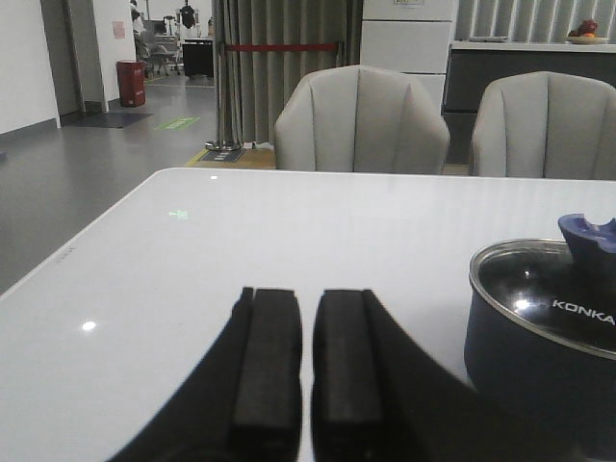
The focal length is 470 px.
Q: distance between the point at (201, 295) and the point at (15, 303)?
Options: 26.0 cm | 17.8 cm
17.8 cm
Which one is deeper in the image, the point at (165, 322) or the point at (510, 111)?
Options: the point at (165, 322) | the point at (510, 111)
the point at (510, 111)
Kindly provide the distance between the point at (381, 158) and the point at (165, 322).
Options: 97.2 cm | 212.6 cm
97.2 cm
